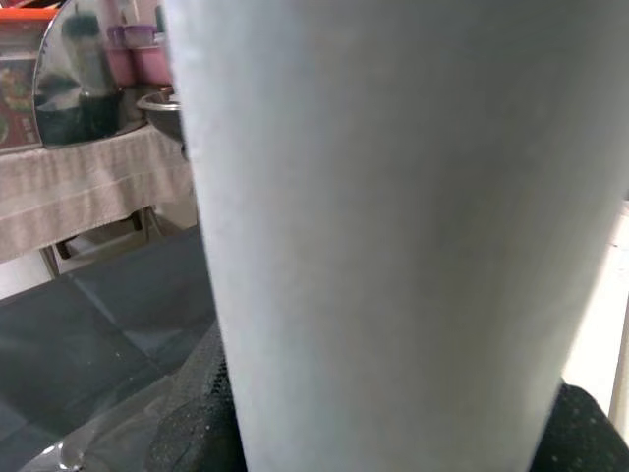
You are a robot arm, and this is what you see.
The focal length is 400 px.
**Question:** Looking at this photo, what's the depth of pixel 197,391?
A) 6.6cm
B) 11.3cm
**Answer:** A)

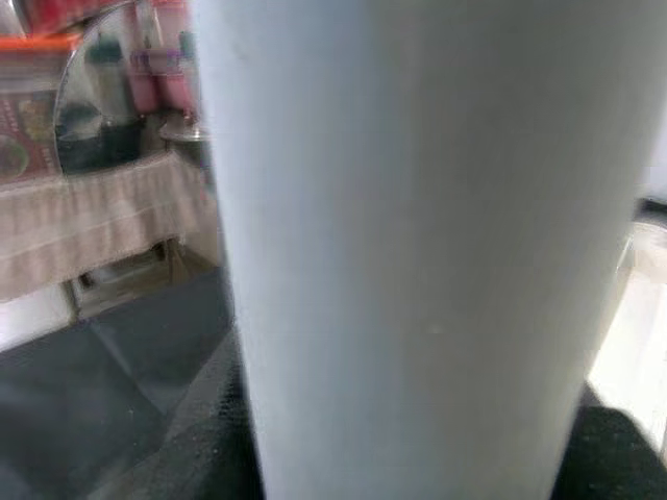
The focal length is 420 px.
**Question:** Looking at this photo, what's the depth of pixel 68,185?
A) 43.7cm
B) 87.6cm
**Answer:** B)

